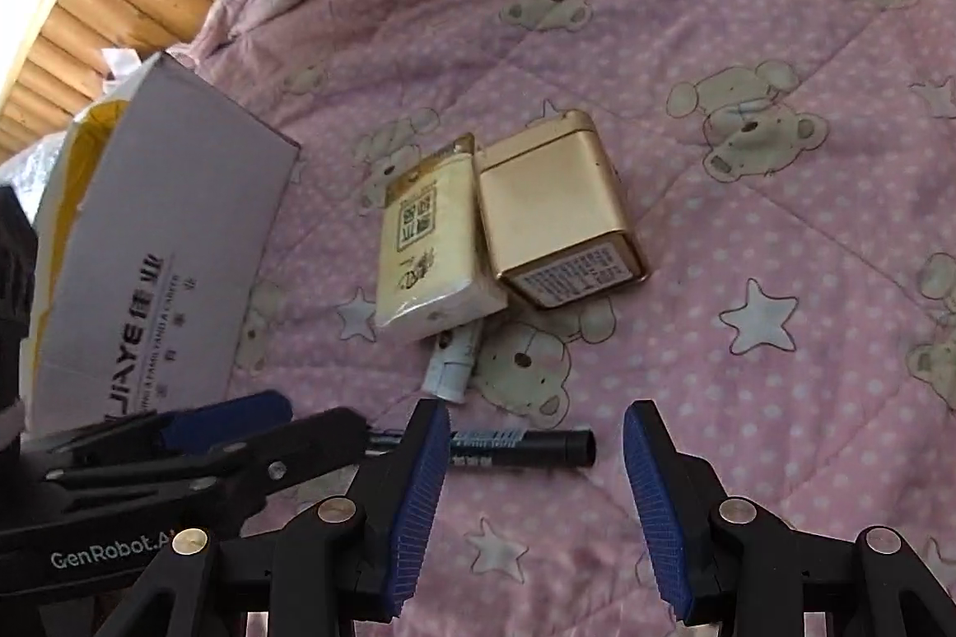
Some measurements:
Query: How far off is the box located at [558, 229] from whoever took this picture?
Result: 6.2 inches
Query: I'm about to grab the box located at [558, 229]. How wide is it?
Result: 1.8 inches
